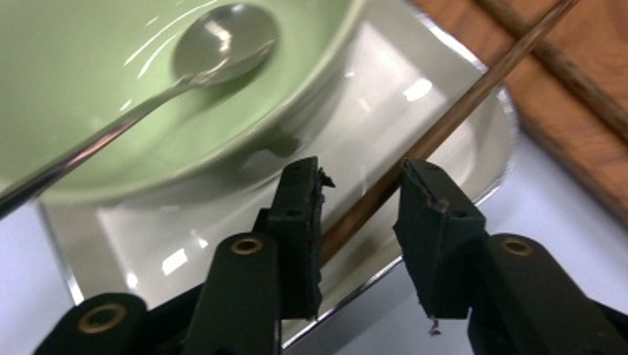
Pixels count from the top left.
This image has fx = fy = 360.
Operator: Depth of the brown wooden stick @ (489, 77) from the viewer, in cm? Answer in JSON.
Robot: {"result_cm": 11.6}
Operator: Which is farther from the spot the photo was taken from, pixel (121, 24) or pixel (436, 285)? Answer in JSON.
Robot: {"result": "pixel (121, 24)"}
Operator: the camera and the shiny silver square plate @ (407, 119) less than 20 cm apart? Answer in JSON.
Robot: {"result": true}
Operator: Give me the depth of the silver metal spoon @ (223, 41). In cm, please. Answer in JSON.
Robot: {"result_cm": 14.1}
